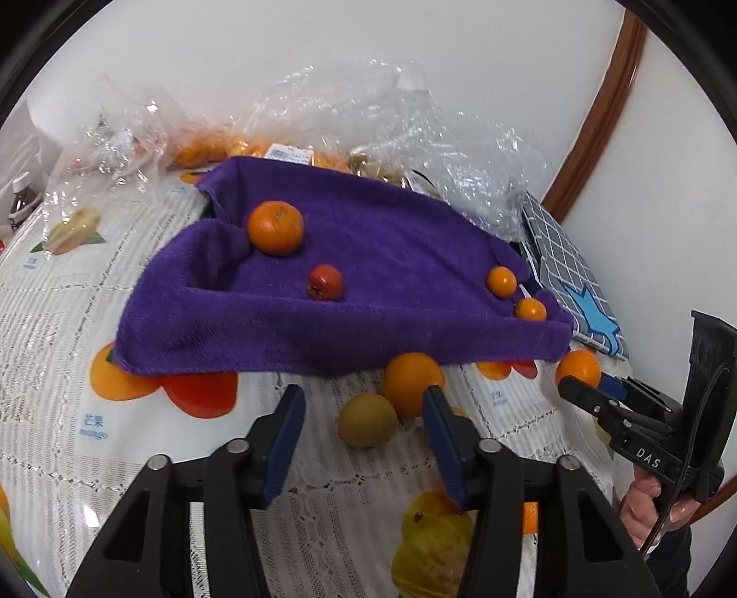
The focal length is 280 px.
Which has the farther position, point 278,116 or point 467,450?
point 278,116

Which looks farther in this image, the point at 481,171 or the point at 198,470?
the point at 481,171

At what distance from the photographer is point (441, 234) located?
1.097 feet

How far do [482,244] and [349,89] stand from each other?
292 millimetres

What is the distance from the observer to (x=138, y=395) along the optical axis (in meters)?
0.099

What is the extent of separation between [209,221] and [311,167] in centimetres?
15.9

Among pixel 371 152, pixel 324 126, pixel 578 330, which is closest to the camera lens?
pixel 578 330

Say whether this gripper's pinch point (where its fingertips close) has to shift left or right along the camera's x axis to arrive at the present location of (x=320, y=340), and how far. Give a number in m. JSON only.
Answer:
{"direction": "left", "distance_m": 0.021}

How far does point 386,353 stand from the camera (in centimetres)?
15.8

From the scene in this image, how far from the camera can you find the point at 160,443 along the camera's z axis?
0.091m

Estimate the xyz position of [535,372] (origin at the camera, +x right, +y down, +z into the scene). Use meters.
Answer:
(0.156, 0.049, 0.222)

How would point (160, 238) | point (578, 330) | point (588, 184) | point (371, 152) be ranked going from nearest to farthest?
point (160, 238), point (578, 330), point (371, 152), point (588, 184)

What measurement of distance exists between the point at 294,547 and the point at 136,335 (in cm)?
12.0

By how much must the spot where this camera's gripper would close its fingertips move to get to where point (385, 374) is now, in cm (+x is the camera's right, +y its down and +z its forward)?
(1.1, -0.6, 1.5)

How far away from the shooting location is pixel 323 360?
145mm

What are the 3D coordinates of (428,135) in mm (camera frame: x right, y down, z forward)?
(93, -265, 341)

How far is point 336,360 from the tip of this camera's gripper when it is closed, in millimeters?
26

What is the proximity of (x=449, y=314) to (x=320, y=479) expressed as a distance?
4.50 inches

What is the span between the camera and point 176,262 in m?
0.115

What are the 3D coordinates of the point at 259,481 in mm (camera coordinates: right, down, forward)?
(-28, 44, 63)

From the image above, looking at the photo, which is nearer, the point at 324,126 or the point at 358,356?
the point at 358,356

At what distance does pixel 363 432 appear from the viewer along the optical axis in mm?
118

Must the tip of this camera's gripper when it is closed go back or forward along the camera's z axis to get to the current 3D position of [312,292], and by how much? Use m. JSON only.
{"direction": "forward", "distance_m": 0.041}

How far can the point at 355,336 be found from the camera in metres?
0.143

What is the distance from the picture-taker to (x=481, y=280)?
0.940ft

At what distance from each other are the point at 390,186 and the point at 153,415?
0.312m

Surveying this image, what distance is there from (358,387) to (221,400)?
74mm
